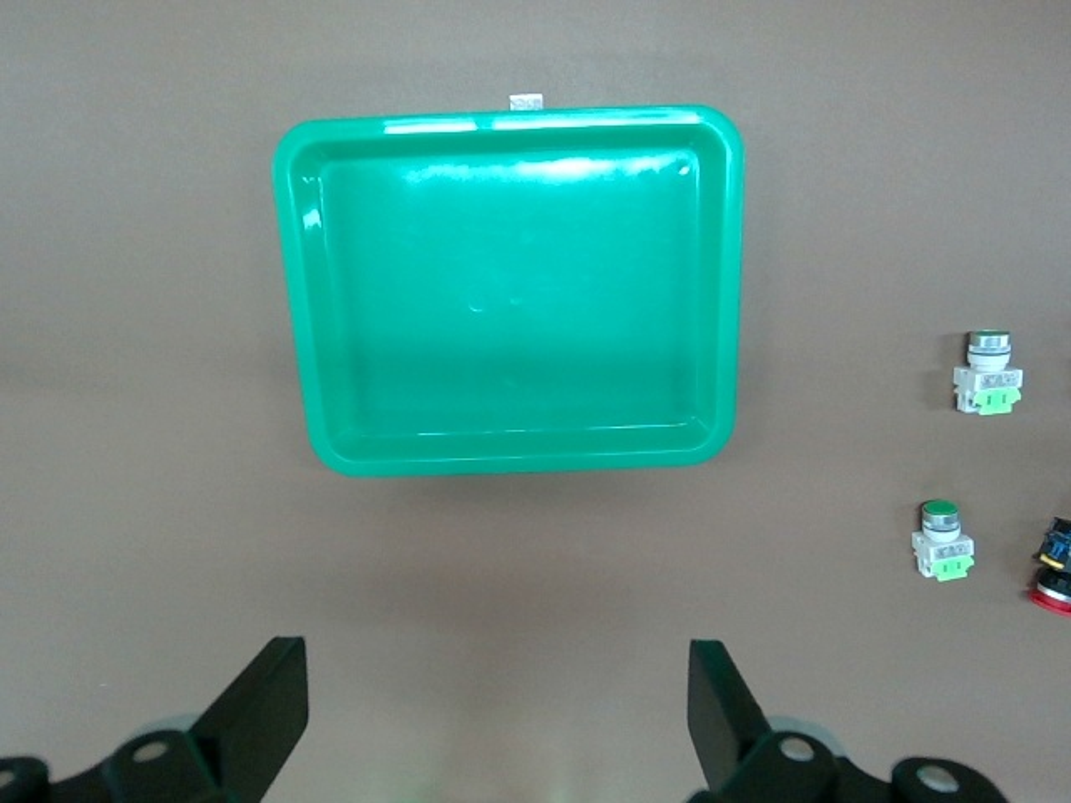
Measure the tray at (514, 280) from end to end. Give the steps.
Real size ≈ 32.9 cm
Edges: (290, 299), (739, 284)
Size in pixels = √((739 - 290)² + (299 - 284)²) = 449 px
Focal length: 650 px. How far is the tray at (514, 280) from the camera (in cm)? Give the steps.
Depth = focal length · real size / size in pixels = 650 · 32.9 / 449 = 47.6 cm
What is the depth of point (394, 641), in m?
0.589
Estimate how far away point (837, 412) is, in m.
0.533
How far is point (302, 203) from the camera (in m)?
0.465
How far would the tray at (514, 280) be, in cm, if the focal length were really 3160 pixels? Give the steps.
Depth = focal length · real size / size in pixels = 3160 · 32.9 / 449 = 231.5 cm
